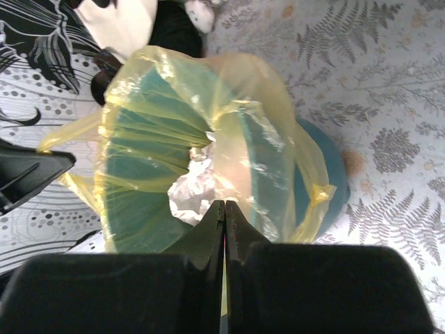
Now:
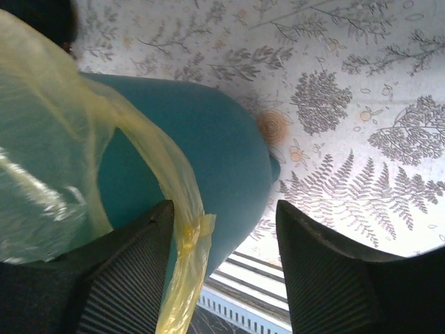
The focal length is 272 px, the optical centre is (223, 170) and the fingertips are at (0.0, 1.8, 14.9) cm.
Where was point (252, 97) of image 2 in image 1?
[338, 137]
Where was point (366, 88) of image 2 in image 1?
[432, 146]
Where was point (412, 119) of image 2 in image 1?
out of view
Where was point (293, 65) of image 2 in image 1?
[377, 121]
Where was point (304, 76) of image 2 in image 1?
[384, 130]
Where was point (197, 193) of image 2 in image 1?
[325, 171]
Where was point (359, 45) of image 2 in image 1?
[431, 116]
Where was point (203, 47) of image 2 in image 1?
[306, 96]
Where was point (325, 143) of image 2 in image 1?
[391, 181]
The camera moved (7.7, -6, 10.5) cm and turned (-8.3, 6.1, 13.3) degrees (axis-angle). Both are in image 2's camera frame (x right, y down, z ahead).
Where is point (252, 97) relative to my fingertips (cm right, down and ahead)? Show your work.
Match in image 1: (338, 137)
Lens distortion: small
Corrected for the turn = (338, 137) rotated by (8.3, -6.1, -13.3) degrees = (294, 76)
Disparity in x = 294 - 252 = 42 px
Pixels from centre = 294 - 223 = 71 px
Depth = (focal length * move right - pixels from centre * move ahead) / disparity = (272 * 7.7 - 71 * 10.5) / 42 = (2094.4 - 745.5) / 42 = 1348.9 / 42 = 32.1 cm
Right of the camera = (x - centre x) * depth / focal length = (252 - 223) * 32.1 / 272 = 3.4 cm
Down from the camera = (y - centre y) * depth / focal length = (97 - 170) * 32.1 / 272 = -8.6 cm
From the fingertips = (right, down, depth) - fingertips = (3.4, -8.6, 32.1) - (0.0, 1.8, 14.9) = (3.4, -10.4, 17.2) cm
Between the fingers? no
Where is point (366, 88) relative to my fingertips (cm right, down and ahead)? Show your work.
Match in image 1: (432, 146)
Lens distortion: small
Corrected for the turn = (432, 146) rotated by (8.3, -6.1, -13.3) degrees = (381, 66)
Disparity in y = 66 - 88 = -22 px
Pixels from centre = 66 - 170 = -104 px
Depth = (focal length * move down - pixels from centre * move ahead) / disparity = (272 * (-6) - (-104) * 10.5) / (-22) = (-1632 - (-1092)) / (-22) = -540 / (-22) = 24.5 cm
Right of the camera ~ 13.1 cm
Down from the camera ~ -7.5 cm
From the fingertips = (right, down, depth) - fingertips = (13.1, -7.5, 24.5) - (0.0, 1.8, 14.9) = (13.1, -9.3, 9.6) cm
Between the fingers? no
